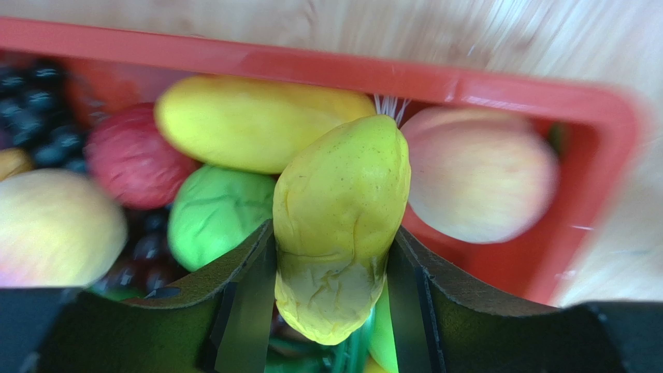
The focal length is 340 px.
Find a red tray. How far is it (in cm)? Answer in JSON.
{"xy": [521, 264], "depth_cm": 18.1}
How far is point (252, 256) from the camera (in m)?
0.103
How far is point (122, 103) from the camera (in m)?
0.238
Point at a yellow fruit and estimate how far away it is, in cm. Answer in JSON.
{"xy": [344, 182], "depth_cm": 11.1}
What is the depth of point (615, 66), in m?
0.184
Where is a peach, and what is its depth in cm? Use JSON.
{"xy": [482, 159], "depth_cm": 15.0}
